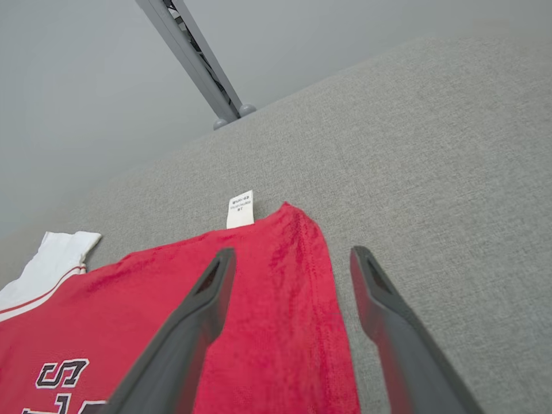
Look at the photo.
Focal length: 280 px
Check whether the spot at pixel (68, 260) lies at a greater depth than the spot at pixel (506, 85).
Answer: yes
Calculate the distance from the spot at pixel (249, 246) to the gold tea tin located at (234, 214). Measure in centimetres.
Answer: not visible
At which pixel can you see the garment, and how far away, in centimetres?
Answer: (161, 299), 23.5 centimeters
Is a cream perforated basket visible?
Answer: no
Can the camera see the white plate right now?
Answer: no
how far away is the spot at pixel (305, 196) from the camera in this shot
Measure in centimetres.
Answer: 24.3 centimeters
